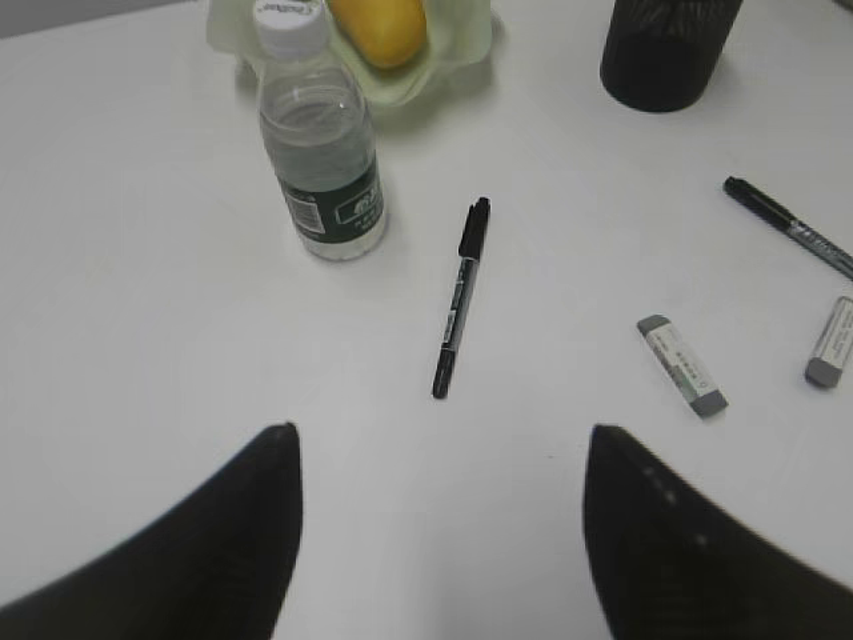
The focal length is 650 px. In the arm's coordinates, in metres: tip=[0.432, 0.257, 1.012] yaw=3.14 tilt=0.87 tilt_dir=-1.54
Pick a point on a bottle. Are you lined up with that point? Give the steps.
Bottle: pixel (315, 116)
Spot straight below the gripper: (448, 592)
Error right in the image: about -0.064 m
Error up in the image: about 0.202 m
Image right, in the arm's axes = (cos(yaw), sin(yaw)) = (cos(3.14), sin(3.14)) = (-1.000, 0.002)
Image up, in the arm's axes = (-sin(yaw), cos(yaw)) = (-0.002, -1.000)
Move = error right * image right + error up * image up = -0.064 * (-1.000, 0.002) + 0.202 * (-0.002, -1.000) = (0.064, -0.202) m
New position = tip + move = (0.432, 0.257) + (0.064, -0.202) = (0.496, 0.055) m
Length of the move = sqrt(0.064^2 + (-0.202)^2) = 0.212 m
Lined up (within 0.02 m)? 0.212 >= 0.02, so no
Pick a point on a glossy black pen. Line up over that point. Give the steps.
Glossy black pen: pixel (477, 214)
Spot straight below the gripper: (448, 592)
Error right in the image: about 0.020 m
Error up in the image: about 0.222 m
Image right, in the arm's axes = (cos(yaw), sin(yaw)) = (cos(3.14), sin(3.14)) = (-1.000, 0.002)
Image up, in the arm's axes = (-sin(yaw), cos(yaw)) = (-0.002, -1.000)
Move = error right * image right + error up * image up = 0.020 * (-1.000, 0.002) + 0.222 * (-0.002, -1.000) = (-0.020, -0.222) m
New position = tip + move = (0.432, 0.257) + (-0.020, -0.222) = (0.412, 0.035) m
Length of the move = sqrt((-0.020)^2 + (-0.222)^2) = 0.223 m
Lined up to begin with (within 0.02 m)? 0.223 >= 0.02, so no
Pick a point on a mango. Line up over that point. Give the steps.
Mango: pixel (387, 30)
Spot straight below the gripper: (448, 592)
Error right in the image: about -0.043 m
Error up in the image: about 0.366 m
Image right, in the arm's axes = (cos(yaw), sin(yaw)) = (cos(3.14), sin(3.14)) = (-1.000, 0.002)
Image up, in the arm's axes = (-sin(yaw), cos(yaw)) = (-0.002, -1.000)
Move = error right * image right + error up * image up = -0.043 * (-1.000, 0.002) + 0.366 * (-0.002, -1.000) = (0.042, -0.366) m
New position = tip + move = (0.432, 0.257) + (0.042, -0.366) = (0.474, -0.109) m
Length of the move = sqrt(0.042^2 + (-0.366)^2) = 0.368 m
Lined up to begin with (within 0.02 m)? 0.368 >= 0.02, so no
